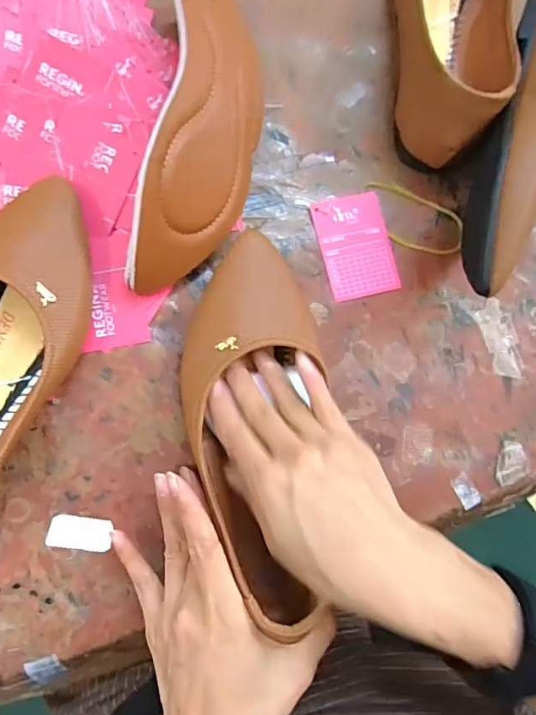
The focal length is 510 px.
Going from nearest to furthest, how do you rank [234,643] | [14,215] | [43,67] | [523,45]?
[234,643], [14,215], [43,67], [523,45]

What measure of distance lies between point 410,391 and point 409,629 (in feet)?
0.583

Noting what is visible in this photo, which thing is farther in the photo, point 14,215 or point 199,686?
point 14,215

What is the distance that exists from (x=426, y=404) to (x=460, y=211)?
152mm

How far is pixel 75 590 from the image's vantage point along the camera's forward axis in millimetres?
306

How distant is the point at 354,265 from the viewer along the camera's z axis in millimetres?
384

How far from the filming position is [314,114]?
1.305 feet

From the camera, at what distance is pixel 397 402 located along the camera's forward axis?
0.372m

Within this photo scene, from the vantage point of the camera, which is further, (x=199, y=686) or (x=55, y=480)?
(x=55, y=480)

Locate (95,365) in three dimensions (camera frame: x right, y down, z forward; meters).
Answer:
(-0.116, 0.006, 0.333)

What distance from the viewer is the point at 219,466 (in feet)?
1.055

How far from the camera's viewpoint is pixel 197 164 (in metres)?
0.315

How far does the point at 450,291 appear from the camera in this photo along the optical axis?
1.299 feet

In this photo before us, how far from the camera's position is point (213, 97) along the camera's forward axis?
0.320 m

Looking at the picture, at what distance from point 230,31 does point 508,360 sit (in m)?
0.298

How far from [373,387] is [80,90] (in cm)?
28.1

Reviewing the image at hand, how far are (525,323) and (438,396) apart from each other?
0.092m

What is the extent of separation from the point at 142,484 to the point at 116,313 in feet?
0.382

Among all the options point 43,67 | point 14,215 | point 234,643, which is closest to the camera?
point 234,643

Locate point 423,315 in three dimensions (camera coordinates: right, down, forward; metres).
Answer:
(0.115, -0.030, 0.389)

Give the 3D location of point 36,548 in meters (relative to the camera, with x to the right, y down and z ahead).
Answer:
(-0.148, 0.123, 0.307)

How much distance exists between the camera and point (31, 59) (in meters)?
0.339

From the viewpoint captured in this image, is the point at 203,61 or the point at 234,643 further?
the point at 203,61
